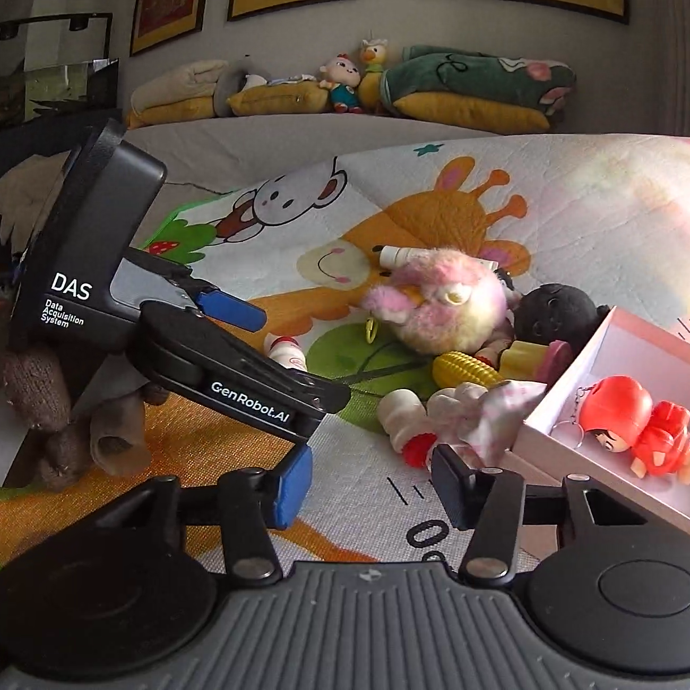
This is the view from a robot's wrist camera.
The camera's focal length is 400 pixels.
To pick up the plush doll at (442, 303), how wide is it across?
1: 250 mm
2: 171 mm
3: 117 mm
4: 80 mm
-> 4
